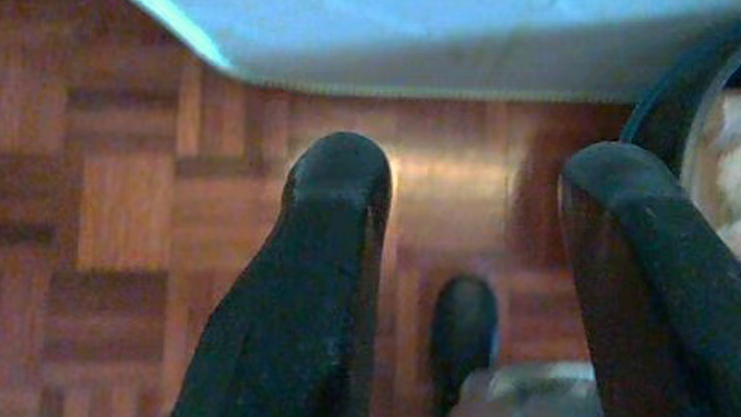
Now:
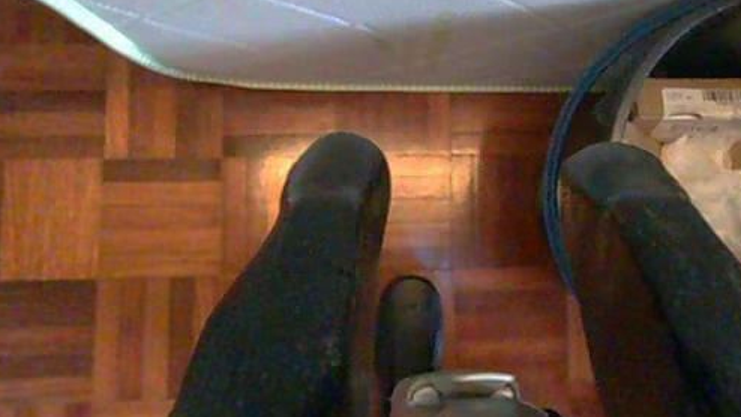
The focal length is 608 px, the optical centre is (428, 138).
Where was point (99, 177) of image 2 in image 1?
[171, 175]
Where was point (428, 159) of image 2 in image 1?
[485, 164]
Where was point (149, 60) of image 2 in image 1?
[226, 62]
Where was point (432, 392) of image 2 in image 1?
[514, 387]
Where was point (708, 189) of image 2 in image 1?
out of view
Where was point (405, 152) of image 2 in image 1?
[463, 156]
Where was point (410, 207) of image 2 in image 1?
[467, 209]
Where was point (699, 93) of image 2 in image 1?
out of view
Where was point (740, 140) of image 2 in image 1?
out of view
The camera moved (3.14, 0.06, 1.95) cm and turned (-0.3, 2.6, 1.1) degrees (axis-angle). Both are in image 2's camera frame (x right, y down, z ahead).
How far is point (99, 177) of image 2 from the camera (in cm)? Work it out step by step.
In image 1: (171, 175)
Lens distortion: small
Without the rotation = (171, 175) rotated by (0.3, -2.6, -1.1) degrees = (139, 178)
Parallax in x = 139 − 99 = 40 px
Pixels from centre = 139 − 428 = -289 px
Depth = (focal length × move right − pixels from centre × move ahead) / parallax = (608 × 3.14 − (-289) × 1.95) / 40 = (1909.12 − (-563.55)) / 40 = 2472.67 / 40 = 61.8 cm
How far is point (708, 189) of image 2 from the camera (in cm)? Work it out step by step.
In image 1: out of view, so can't triangulate
Depth by eye ≈ 48.3 cm
